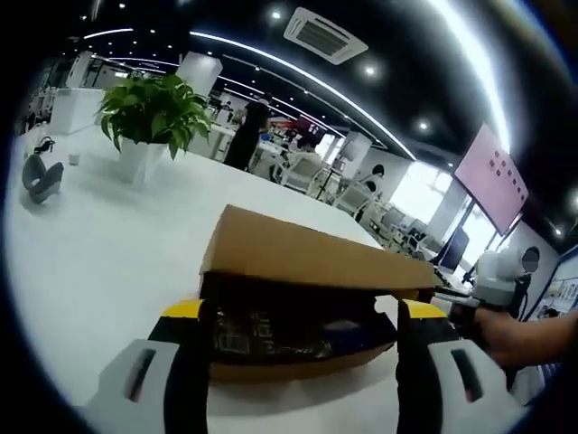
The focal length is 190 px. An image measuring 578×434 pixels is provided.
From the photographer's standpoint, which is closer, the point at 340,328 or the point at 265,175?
the point at 340,328

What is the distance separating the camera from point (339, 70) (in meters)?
2.825

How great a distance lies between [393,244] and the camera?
14.197 feet

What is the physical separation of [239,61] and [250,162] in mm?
3516

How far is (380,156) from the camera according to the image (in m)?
6.242

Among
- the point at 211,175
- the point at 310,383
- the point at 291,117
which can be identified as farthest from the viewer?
the point at 291,117

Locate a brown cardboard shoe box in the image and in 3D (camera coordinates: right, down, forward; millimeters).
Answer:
(289, 367), at (-11, 162, 164)

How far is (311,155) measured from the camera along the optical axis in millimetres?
2399

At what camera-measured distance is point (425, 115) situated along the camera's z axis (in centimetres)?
284.1

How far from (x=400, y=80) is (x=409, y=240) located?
11.302 feet

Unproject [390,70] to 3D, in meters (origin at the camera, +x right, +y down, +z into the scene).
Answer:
(1.518, -2.499, 2.166)

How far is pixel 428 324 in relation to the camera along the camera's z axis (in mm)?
67

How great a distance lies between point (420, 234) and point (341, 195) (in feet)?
8.147

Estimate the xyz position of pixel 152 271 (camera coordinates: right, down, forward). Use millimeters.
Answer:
(-237, 83, 230)

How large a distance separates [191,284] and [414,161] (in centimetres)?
631.4

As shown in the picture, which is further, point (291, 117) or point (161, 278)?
point (291, 117)

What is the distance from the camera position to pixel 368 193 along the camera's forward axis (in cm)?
292.7

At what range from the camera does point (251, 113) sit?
2.330 m

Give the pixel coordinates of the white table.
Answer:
(91, 235)
